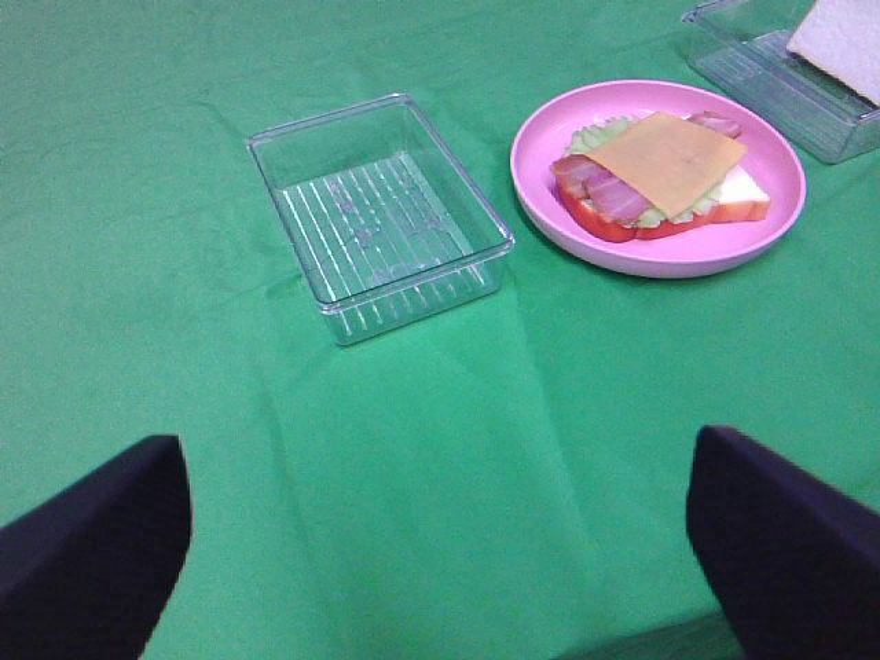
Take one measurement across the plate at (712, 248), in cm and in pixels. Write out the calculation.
Physical span ≈ 20.6 cm
Edge pixels: (513, 178), (805, 178)
Apparent span = 805 - 513 = 292 px
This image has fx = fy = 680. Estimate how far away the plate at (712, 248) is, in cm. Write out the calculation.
Distance from the camera = focal length * physical span / apparent span = 680 * 20.6 / 292 = 48.0 cm
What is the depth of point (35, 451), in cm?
40.1
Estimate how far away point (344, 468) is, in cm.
38.7
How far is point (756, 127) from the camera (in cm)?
53.0
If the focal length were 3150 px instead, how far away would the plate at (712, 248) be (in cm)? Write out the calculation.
Distance from the camera = focal length * physical span / apparent span = 3150 * 20.6 / 292 = 222.2 cm
